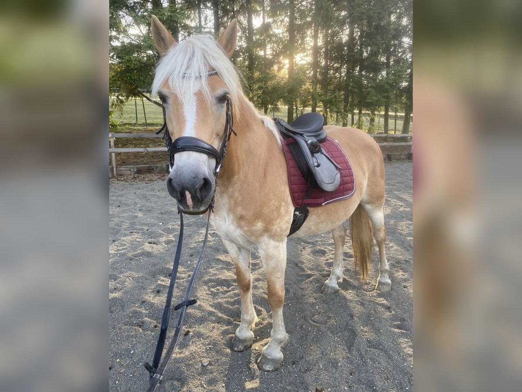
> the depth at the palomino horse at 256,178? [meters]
1.74
